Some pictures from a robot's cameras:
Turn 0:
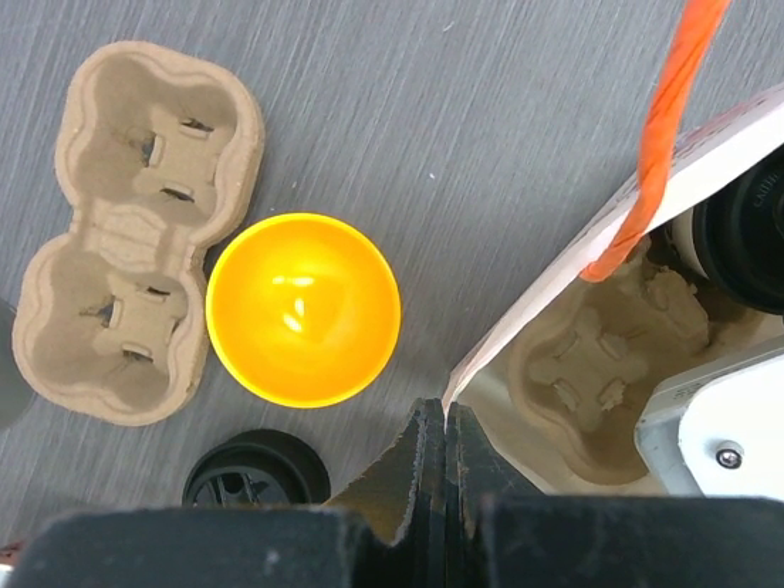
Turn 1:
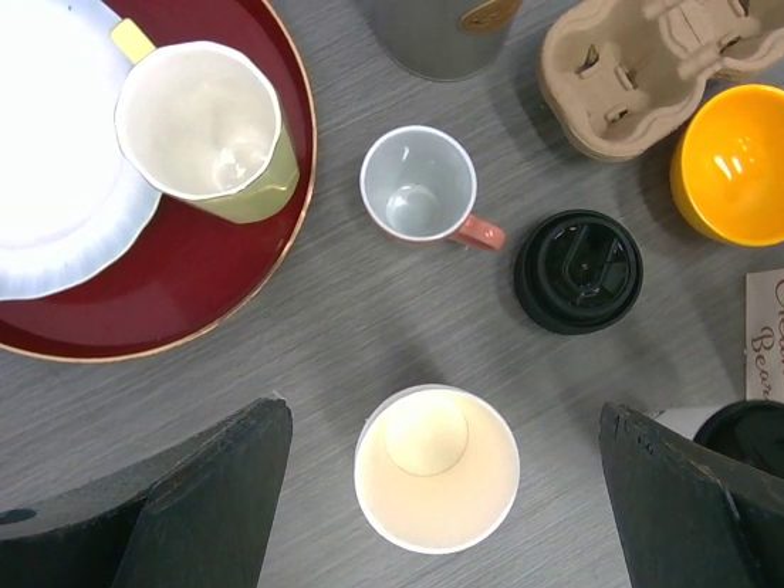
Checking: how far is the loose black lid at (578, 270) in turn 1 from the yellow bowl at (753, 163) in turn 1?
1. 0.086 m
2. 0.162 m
2

